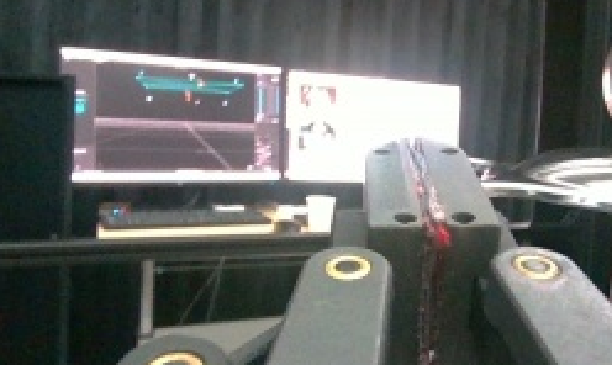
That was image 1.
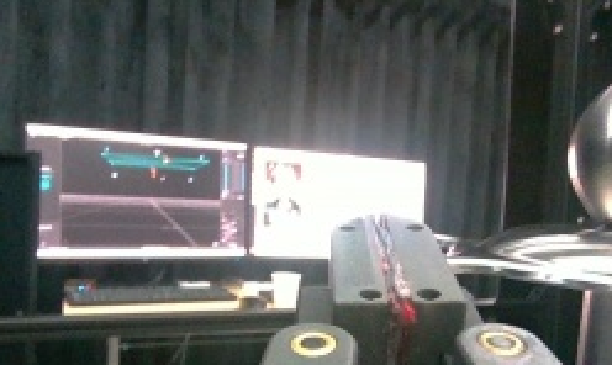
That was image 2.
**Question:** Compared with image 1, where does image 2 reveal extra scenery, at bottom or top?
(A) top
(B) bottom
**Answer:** (A) top

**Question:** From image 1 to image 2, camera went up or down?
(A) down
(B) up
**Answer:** (B) up

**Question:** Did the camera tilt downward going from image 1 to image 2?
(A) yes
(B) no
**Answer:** (B) no

